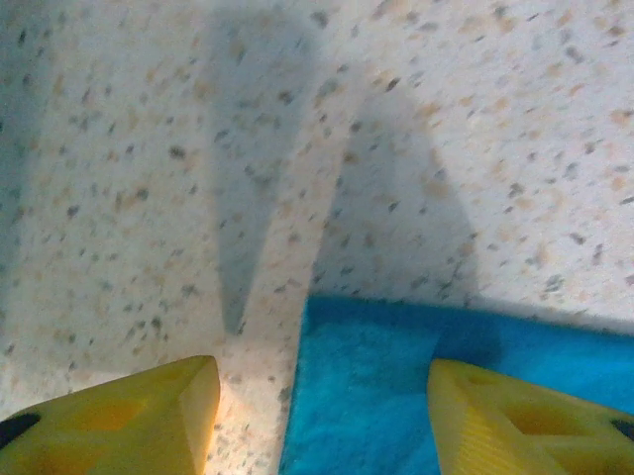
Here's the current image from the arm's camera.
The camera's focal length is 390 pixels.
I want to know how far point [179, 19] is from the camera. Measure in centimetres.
8.6 cm
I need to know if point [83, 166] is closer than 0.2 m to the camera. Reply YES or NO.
YES
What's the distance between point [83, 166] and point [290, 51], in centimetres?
5.6 cm
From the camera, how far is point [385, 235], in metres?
0.091 m
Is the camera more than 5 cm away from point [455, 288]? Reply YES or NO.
YES
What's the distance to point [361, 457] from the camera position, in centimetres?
9.9 cm
